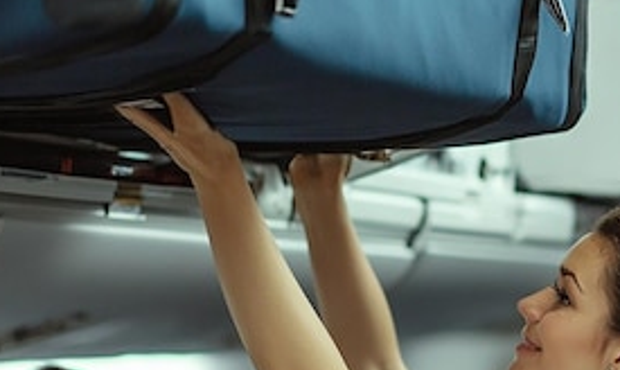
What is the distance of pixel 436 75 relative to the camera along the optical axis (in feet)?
7.37

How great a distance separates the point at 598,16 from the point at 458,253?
585 millimetres

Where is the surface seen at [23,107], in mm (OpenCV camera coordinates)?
(-323, -88, 2294)

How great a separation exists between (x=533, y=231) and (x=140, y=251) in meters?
1.28

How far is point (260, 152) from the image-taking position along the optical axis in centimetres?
277

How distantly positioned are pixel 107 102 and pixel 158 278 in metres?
1.31

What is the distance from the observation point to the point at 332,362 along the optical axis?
2395mm

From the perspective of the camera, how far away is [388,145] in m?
2.55

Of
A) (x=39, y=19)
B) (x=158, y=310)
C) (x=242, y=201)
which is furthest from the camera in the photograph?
(x=158, y=310)

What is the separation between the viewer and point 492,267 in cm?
443

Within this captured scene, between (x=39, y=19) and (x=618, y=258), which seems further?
(x=618, y=258)

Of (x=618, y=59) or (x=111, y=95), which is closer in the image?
(x=111, y=95)

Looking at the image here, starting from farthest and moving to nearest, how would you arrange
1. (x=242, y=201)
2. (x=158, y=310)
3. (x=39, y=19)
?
1. (x=158, y=310)
2. (x=242, y=201)
3. (x=39, y=19)

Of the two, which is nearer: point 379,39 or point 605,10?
point 379,39

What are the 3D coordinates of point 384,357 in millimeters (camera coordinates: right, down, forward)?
(116, 268, 3114)

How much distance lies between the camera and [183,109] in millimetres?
2287

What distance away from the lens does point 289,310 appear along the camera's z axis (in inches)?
93.7

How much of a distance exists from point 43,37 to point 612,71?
7.52 feet

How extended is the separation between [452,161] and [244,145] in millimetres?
1339

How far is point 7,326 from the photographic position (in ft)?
11.5

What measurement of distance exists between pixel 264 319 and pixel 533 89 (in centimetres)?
45

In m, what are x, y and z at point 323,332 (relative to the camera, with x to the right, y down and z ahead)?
(0.02, 0.18, 2.42)

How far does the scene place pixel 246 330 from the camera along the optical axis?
2421 millimetres
